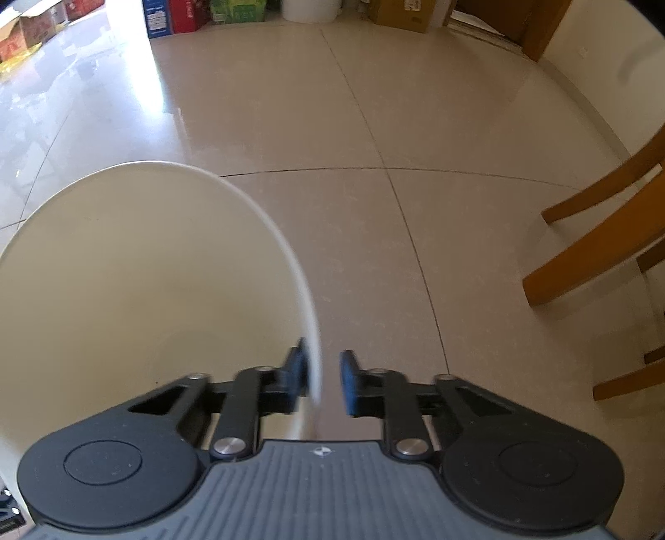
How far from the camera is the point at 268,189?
47.5cm

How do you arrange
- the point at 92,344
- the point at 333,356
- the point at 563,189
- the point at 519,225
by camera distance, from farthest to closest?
the point at 563,189
the point at 519,225
the point at 333,356
the point at 92,344

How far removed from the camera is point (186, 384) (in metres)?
0.08

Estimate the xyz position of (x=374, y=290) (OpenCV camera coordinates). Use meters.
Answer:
(0.073, 0.009, 0.427)

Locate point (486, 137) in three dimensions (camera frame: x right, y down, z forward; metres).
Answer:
(0.423, -0.378, 0.637)

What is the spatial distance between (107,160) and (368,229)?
0.53 meters

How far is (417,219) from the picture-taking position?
489 millimetres

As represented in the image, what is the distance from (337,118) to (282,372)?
60.9 cm

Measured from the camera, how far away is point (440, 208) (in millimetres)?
507

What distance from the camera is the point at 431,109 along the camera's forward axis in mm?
644

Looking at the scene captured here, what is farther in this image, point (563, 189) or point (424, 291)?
point (563, 189)

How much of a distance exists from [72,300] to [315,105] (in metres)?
0.60

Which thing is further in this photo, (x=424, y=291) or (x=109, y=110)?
(x=109, y=110)

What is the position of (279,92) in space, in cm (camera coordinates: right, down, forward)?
(-9.8, -43.6, 59.1)

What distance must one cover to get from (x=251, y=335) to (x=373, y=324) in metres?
0.24

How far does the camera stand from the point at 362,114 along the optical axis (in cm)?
59.0

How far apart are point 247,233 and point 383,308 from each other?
0.30m

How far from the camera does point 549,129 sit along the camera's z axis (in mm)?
756

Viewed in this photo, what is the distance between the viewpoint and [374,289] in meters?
0.43

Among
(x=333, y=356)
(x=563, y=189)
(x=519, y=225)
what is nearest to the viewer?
(x=333, y=356)

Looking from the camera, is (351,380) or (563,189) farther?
(563,189)

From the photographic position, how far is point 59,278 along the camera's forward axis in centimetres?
15.1

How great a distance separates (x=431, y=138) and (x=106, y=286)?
25.76 inches
